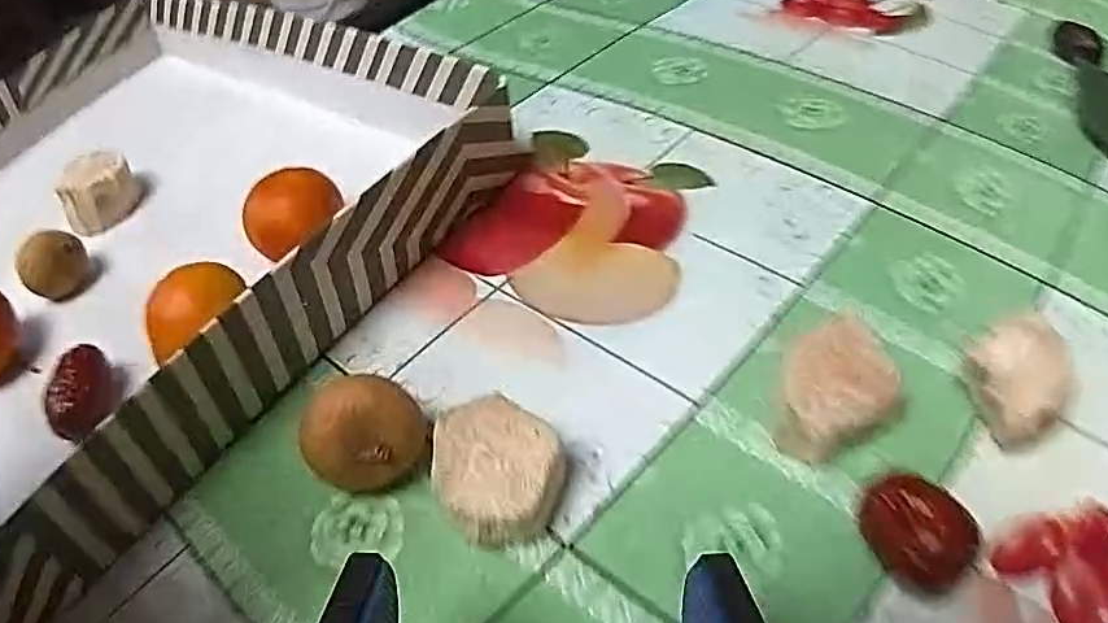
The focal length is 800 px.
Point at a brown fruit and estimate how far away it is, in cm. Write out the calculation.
Pixel: (365, 427)
Opposite edges: (299, 434), (427, 434)
Size in pixels = 427 - 299 = 128 px
True size ≈ 2.9 cm
Distance from the camera = focal length × true size / size in pixels = 800 × 2.9 / 128 = 18.1 cm
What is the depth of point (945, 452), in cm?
16.4
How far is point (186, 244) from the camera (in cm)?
25.0
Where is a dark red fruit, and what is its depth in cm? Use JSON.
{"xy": [77, 392], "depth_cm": 19.5}
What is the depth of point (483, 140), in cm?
23.1
